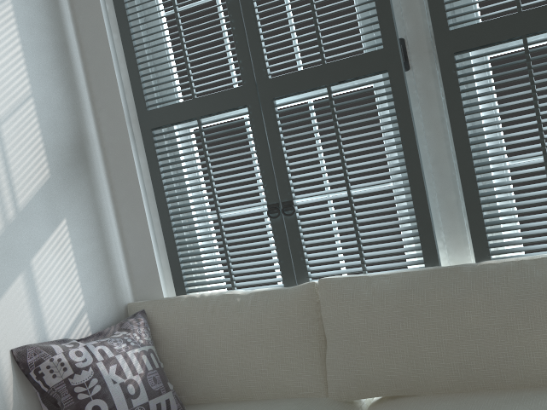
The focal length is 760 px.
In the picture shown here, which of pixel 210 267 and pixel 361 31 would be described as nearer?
pixel 361 31

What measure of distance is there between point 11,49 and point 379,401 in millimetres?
1472

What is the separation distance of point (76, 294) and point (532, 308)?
1.29 metres

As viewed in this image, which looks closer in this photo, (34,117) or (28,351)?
(28,351)

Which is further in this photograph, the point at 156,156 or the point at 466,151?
the point at 156,156

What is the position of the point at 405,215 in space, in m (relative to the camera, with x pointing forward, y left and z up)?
(2.15, -0.37, -0.03)

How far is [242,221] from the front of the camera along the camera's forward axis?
2347 millimetres

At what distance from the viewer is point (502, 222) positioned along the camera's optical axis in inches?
81.1

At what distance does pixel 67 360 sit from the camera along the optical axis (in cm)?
204

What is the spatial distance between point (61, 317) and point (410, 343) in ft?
3.30

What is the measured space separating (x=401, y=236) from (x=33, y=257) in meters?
1.05

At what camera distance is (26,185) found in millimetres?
2154

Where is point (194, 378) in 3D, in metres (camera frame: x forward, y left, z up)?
(2.32, 0.25, -0.54)

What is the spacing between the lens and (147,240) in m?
2.52

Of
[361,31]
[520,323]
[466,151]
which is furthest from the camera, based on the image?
[361,31]

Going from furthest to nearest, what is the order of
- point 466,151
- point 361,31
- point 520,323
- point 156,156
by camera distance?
point 156,156 > point 361,31 > point 466,151 > point 520,323

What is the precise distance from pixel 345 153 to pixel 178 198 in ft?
2.02

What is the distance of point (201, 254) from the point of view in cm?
242

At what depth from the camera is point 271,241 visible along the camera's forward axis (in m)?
2.33

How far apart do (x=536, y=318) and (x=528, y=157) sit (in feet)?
1.36

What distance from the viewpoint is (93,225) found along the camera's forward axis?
2414mm

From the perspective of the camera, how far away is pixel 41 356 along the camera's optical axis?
202cm

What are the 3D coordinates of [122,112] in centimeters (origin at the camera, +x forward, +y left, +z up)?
(249, 50, 31)
